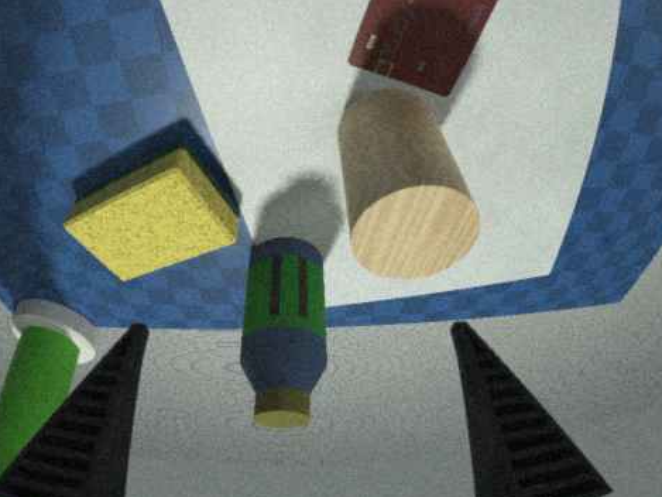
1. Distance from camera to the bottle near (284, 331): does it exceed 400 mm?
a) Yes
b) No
b
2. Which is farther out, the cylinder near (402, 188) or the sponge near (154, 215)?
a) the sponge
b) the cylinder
a
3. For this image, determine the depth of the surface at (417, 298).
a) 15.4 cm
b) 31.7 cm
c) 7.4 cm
b
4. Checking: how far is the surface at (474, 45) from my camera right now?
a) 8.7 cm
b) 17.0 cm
b
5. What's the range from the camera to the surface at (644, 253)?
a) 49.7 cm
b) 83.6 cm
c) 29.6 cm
c
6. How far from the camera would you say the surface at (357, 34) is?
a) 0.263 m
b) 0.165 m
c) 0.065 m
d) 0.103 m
b
